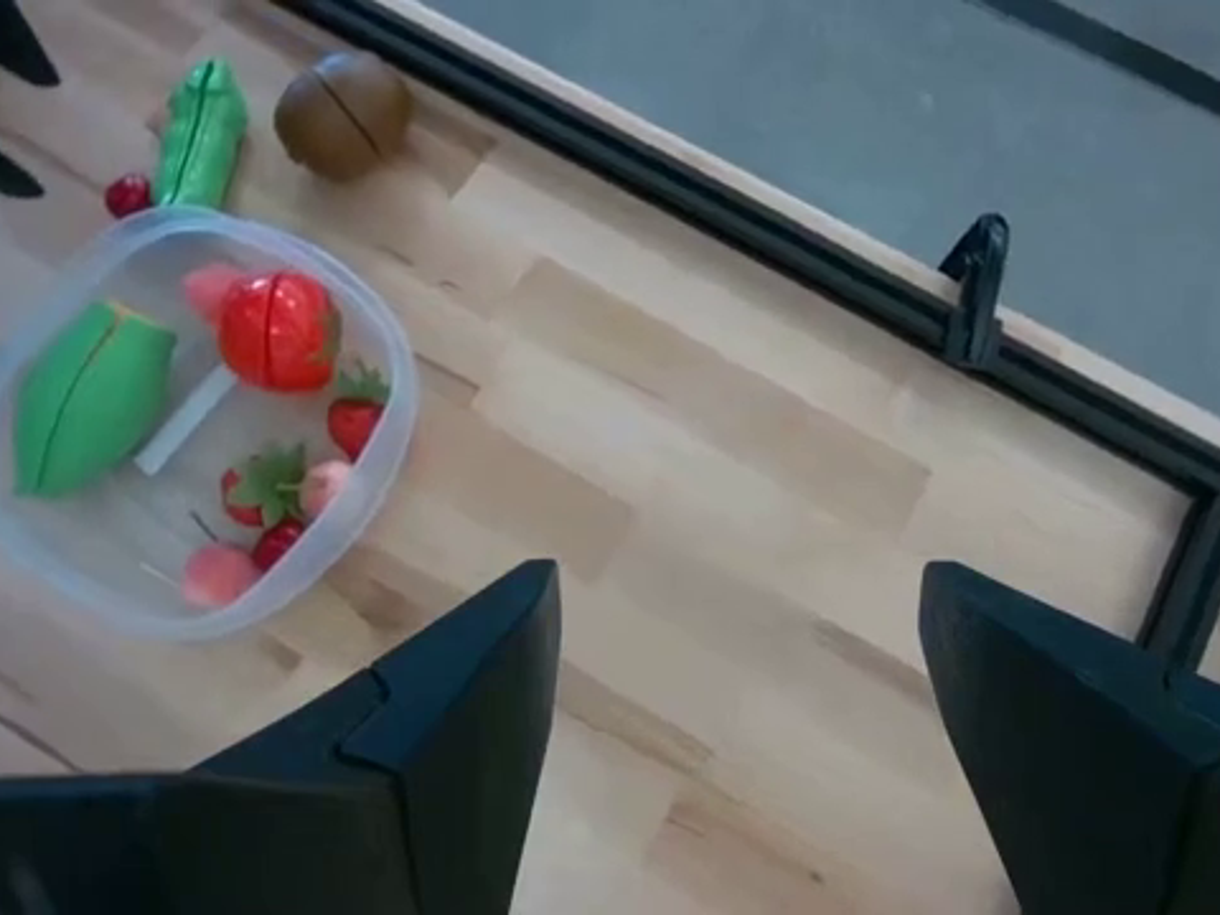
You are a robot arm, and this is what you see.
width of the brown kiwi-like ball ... 6.7 cm
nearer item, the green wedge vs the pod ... the green wedge
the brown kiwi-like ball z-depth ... 38.5 cm
